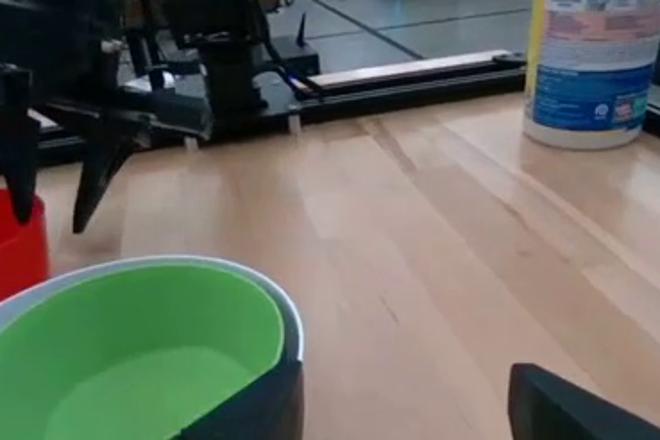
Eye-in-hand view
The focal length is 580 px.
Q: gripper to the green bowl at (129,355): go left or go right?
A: left
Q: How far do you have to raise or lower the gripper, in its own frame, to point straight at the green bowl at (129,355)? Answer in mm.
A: 77 millimeters down
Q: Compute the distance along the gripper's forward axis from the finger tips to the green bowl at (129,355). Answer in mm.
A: 168 millimeters
